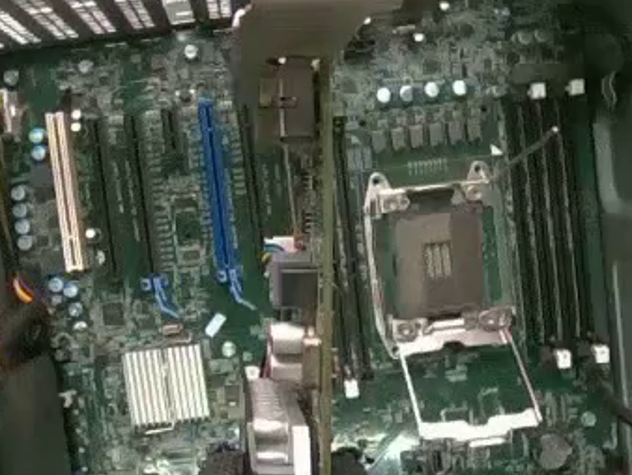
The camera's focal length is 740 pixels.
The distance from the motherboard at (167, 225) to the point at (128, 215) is 2 cm.
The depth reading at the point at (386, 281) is 41 cm.
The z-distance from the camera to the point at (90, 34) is 39 cm.
